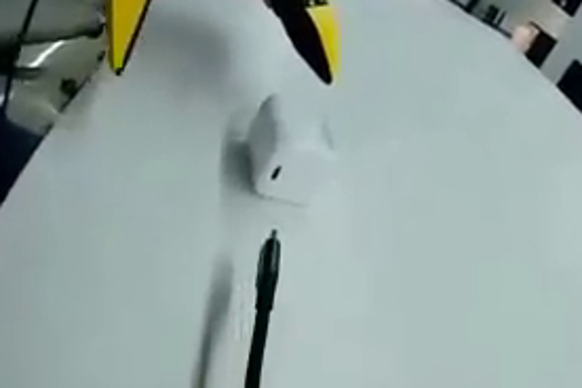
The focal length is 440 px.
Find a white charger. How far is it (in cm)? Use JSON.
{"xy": [292, 152], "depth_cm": 20.9}
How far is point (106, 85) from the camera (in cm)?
25.5
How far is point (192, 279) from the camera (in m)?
0.179
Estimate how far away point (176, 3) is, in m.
0.392
